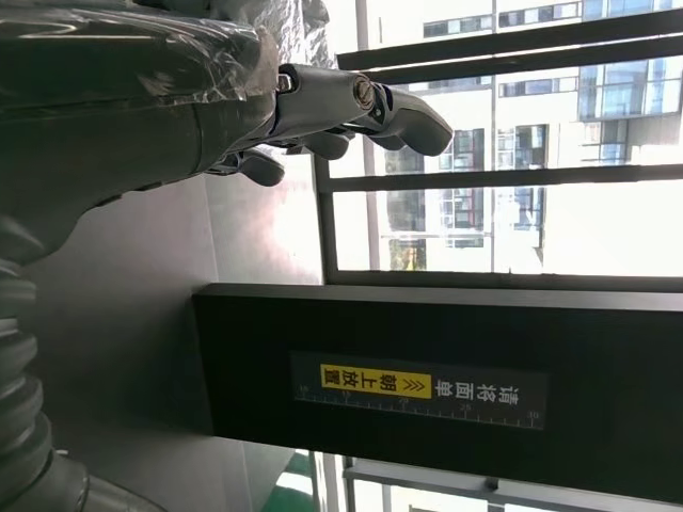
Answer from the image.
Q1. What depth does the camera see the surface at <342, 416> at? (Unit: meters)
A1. 0.384 meters

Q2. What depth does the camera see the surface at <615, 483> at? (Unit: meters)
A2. 0.329 meters

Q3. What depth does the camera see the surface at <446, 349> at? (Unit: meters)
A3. 0.345 meters

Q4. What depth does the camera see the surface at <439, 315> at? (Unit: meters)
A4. 0.342 meters

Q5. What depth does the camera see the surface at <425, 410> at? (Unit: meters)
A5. 0.361 meters

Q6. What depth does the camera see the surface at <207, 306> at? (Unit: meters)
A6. 0.406 meters

